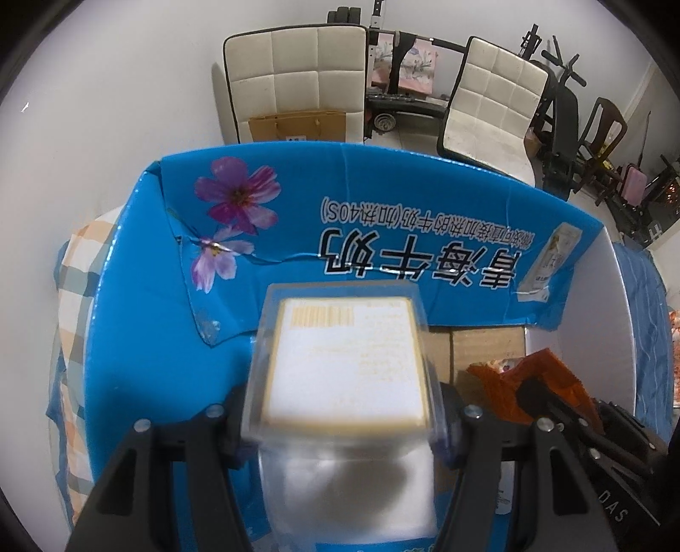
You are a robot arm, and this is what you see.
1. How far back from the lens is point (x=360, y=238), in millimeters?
155 mm or so.
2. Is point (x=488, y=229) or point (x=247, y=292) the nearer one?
Point (x=488, y=229) is nearer.
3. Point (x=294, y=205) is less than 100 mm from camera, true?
nope
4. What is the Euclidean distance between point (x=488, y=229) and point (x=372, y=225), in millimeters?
Approximately 79 mm.
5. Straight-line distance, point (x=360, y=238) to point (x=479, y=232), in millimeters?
Roughly 79 mm.
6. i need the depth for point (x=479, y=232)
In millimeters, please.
Looks like 151 mm.
